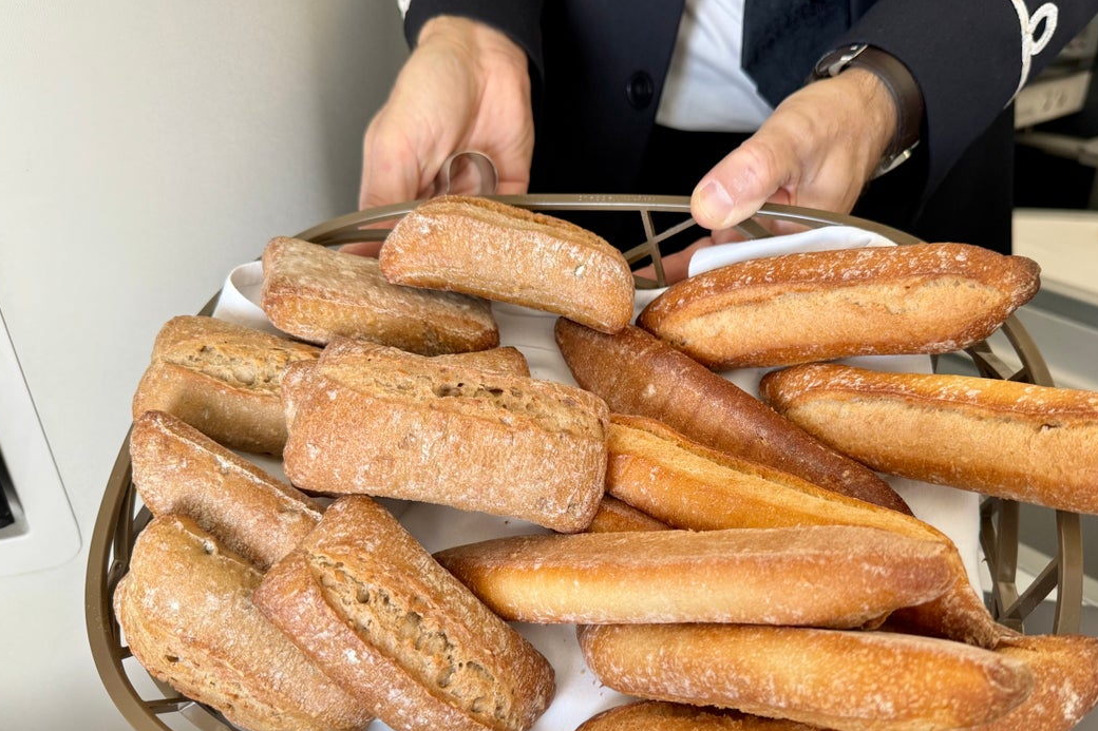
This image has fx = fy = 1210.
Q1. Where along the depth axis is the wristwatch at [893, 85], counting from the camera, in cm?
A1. 62.5 centimeters

